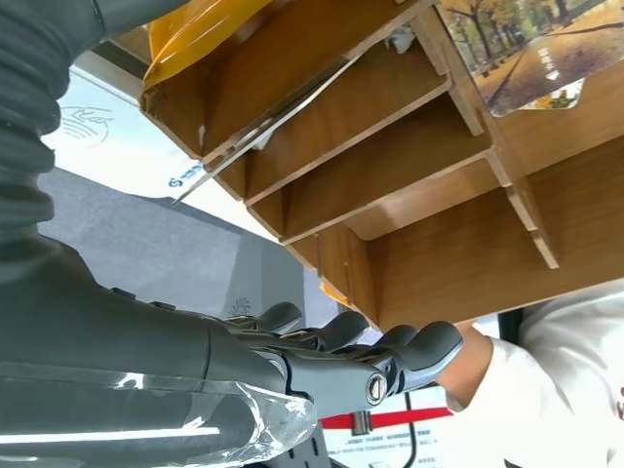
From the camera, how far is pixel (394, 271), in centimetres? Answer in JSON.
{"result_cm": 26}
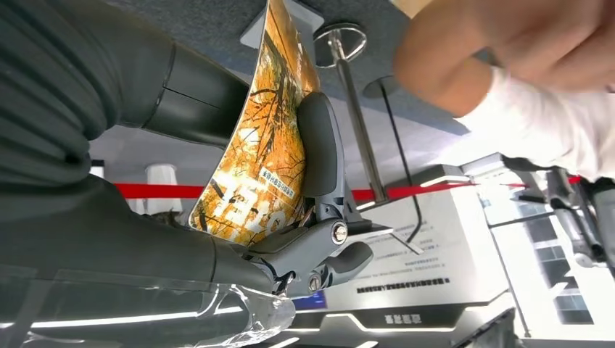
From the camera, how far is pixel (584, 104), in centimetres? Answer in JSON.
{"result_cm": 60}
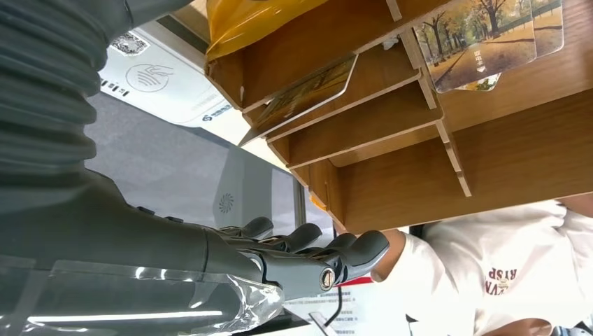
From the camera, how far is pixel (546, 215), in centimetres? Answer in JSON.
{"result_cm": 74}
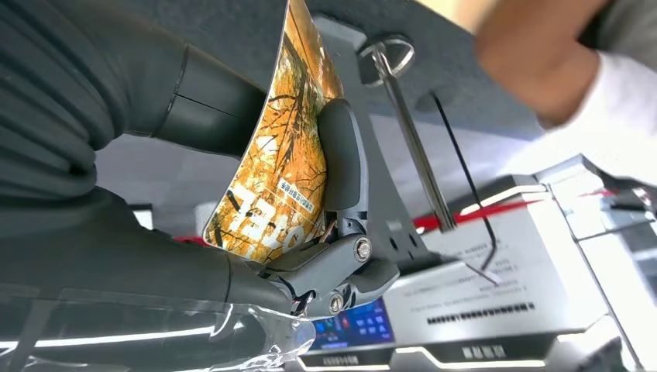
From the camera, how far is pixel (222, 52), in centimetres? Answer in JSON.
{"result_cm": 149}
